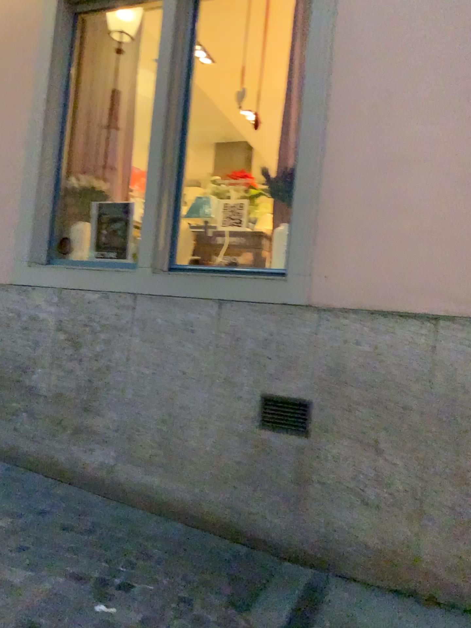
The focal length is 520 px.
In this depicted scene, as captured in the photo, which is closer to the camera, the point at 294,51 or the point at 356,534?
the point at 356,534

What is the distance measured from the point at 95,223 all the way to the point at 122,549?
2.23m

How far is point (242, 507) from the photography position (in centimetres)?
298

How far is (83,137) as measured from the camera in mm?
4207

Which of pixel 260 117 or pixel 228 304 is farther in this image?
pixel 260 117

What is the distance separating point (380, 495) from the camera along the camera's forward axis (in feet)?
8.87

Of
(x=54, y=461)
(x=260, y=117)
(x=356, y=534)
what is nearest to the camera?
(x=356, y=534)

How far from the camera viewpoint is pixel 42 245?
384 cm

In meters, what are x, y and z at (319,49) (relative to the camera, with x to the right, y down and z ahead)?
(0.50, -1.53, 3.07)

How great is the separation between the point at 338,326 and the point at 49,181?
2460mm

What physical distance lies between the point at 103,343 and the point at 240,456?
46.8 inches

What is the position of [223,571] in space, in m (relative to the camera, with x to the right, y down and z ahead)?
(-0.06, 1.33, 2.61)

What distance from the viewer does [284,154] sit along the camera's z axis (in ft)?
12.3

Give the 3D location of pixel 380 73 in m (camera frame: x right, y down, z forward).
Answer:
(0.82, -1.31, 2.91)

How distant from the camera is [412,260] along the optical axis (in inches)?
110

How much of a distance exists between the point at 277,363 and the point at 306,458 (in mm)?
552

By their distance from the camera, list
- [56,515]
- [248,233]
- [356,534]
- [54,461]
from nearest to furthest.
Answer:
1. [356,534]
2. [56,515]
3. [54,461]
4. [248,233]

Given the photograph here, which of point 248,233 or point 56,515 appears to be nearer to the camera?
point 56,515

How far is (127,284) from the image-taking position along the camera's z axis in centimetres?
343

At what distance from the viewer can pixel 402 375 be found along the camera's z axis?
2.73 meters

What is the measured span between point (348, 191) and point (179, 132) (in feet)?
4.31

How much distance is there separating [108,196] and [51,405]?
1692mm

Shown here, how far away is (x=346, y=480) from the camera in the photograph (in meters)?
2.78
